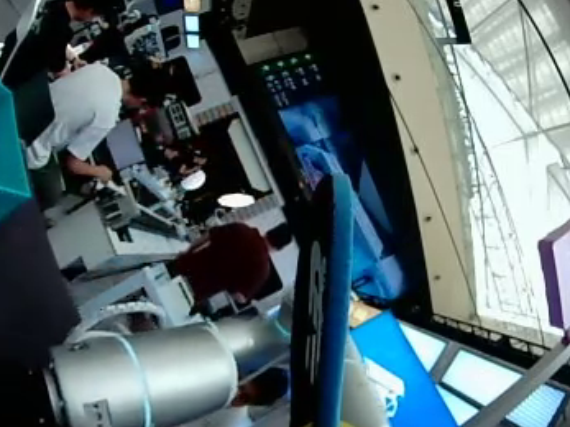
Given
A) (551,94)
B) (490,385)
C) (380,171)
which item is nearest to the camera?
(490,385)

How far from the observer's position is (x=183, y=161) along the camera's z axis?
627.0 centimetres

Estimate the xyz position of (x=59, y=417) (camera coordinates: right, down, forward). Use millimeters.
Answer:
(-186, 143, 196)

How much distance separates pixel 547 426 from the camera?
169.7cm

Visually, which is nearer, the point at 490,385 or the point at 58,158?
the point at 58,158

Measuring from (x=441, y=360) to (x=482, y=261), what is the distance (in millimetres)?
2885

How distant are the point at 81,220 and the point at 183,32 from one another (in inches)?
276.46

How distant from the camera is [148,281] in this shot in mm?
1808

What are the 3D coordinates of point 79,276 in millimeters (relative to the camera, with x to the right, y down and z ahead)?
(-1701, 414, 2471)

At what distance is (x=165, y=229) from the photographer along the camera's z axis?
4354 mm

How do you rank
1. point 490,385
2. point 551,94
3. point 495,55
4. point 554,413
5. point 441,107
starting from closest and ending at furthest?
point 554,413, point 490,385, point 551,94, point 495,55, point 441,107

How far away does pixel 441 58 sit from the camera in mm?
5471

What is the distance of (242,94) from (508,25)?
5639mm

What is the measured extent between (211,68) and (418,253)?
6.297m

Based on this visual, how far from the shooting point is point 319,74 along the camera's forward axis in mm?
7259

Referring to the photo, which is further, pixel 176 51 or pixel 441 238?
pixel 176 51

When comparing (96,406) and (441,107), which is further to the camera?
(441,107)

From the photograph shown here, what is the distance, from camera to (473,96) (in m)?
5.066

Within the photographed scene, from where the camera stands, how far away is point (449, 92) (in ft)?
18.420

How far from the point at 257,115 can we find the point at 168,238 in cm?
393.4

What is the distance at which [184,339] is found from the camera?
1.039ft

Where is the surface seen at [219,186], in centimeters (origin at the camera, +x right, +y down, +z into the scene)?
(-144.1, -62.5, 756.9)

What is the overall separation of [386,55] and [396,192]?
109.76 inches
